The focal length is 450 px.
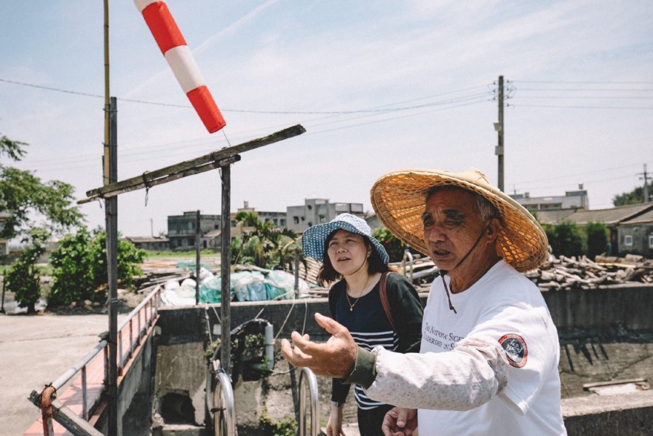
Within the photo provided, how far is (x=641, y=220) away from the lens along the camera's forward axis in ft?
119

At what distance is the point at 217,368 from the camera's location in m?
6.34

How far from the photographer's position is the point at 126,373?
5.98 m

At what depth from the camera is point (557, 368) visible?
140 centimetres

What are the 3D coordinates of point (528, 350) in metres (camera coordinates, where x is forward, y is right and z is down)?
(1.20, 0.55, 0.36)

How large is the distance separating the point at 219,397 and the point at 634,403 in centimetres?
368

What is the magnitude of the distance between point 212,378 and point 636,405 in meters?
6.62

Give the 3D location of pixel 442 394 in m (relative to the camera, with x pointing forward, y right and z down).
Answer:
(1.05, 0.27, 0.41)

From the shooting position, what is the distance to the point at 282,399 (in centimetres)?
819

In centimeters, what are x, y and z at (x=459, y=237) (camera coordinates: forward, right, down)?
(173, 51, 7)

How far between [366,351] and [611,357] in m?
11.8

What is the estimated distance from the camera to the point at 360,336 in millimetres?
2771

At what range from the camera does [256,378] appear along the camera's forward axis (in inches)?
330

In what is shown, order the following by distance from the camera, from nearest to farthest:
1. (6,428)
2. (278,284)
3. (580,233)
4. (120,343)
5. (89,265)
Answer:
(6,428)
(120,343)
(278,284)
(89,265)
(580,233)

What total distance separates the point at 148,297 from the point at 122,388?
266cm

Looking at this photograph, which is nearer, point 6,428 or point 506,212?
point 506,212

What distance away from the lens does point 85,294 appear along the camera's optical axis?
49.3 feet

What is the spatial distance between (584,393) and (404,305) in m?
9.23

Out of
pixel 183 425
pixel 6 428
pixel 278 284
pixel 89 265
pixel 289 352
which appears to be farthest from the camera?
pixel 89 265

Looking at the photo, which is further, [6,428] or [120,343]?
[120,343]

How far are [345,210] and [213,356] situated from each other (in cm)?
4285

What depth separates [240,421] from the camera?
7801 millimetres

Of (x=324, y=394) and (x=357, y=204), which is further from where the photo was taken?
(x=357, y=204)
